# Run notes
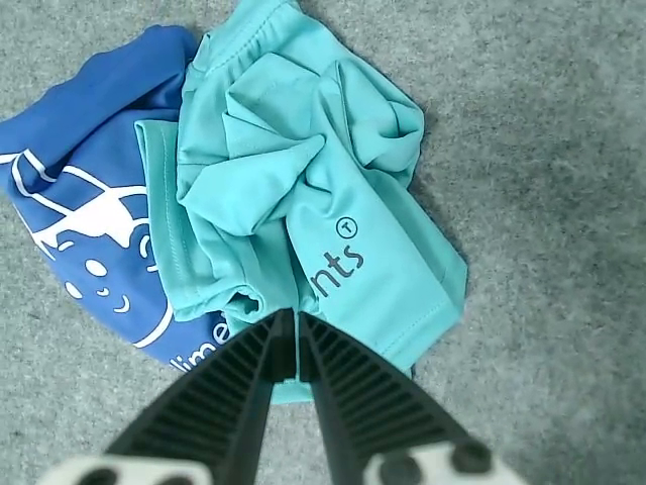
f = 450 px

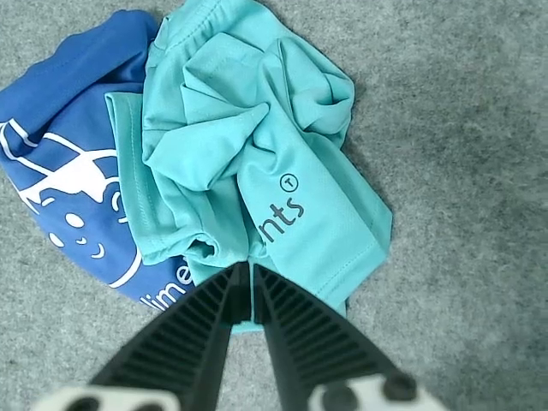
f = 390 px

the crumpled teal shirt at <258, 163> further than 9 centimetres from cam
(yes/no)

yes

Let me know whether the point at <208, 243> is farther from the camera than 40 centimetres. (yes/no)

no

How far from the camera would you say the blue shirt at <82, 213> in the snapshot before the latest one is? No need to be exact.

23 centimetres

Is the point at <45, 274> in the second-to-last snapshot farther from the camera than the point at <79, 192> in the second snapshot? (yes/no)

yes

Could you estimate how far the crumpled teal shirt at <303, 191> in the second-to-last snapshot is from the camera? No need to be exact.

23 centimetres

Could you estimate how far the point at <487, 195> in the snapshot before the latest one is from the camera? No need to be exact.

26 centimetres

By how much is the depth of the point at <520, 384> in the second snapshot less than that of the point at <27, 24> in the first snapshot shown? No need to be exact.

4 centimetres

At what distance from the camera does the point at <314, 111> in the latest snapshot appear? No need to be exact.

22 centimetres

